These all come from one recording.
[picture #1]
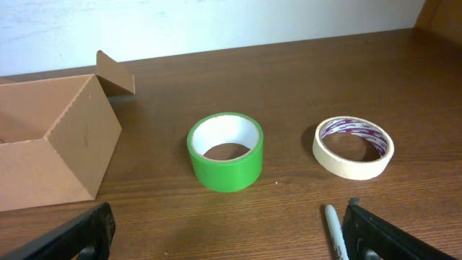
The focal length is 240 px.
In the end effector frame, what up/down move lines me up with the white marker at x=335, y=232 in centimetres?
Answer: down 11.5 cm
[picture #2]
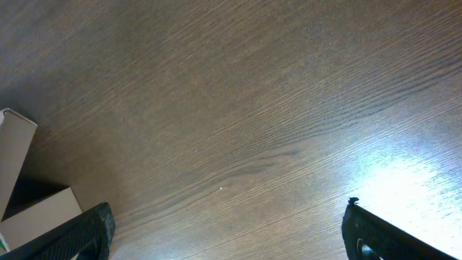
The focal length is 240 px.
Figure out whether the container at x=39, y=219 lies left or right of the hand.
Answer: left
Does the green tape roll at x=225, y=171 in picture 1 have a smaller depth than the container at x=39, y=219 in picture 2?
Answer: yes
